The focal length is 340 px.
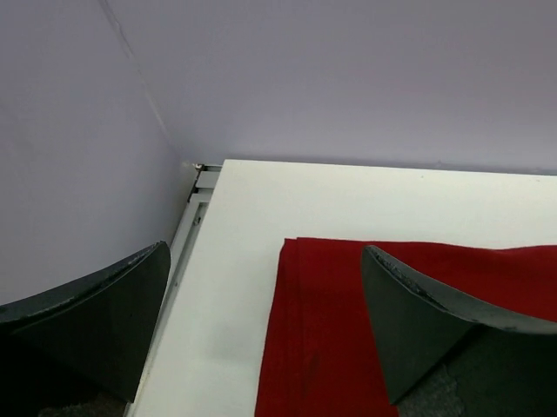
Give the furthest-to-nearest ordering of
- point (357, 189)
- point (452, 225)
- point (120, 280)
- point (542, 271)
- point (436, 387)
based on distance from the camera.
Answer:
point (357, 189), point (452, 225), point (542, 271), point (120, 280), point (436, 387)

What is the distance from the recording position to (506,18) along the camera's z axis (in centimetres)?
19.6

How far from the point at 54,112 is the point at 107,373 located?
18.4 cm

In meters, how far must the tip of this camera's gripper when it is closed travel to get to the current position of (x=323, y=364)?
0.115

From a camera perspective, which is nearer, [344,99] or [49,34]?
[49,34]

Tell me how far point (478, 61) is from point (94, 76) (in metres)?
0.263

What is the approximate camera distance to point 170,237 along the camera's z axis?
330 mm

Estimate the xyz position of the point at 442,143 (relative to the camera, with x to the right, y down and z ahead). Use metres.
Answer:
(0.139, -0.056, 0.284)

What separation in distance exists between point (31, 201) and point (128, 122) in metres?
0.105

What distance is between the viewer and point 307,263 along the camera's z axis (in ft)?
0.856

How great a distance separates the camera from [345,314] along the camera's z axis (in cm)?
23.7

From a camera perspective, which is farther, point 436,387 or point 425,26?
point 425,26

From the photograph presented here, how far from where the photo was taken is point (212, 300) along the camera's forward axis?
265 millimetres

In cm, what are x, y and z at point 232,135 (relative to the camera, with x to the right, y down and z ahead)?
(-4.2, -7.1, 32.4)

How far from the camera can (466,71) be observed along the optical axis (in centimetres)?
22.8

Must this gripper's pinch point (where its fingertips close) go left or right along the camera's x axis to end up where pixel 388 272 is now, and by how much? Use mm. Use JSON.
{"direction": "right", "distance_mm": 43}

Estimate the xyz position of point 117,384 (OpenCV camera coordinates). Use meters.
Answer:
(-0.048, 0.052, 0.102)

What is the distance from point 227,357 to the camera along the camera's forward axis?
9.40 inches

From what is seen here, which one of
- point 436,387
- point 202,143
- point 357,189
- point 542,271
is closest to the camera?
point 436,387

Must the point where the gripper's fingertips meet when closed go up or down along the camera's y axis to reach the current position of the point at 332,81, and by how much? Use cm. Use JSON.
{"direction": "up", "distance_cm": 11.5}

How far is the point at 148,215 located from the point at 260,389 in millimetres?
182

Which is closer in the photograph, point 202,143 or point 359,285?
point 359,285

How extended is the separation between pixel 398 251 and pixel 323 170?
4.16 inches

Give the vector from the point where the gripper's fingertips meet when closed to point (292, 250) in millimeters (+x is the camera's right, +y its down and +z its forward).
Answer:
(18, 14, 120)

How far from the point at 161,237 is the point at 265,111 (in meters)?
0.155

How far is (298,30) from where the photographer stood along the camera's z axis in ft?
0.747

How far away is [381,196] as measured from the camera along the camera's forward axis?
0.967ft
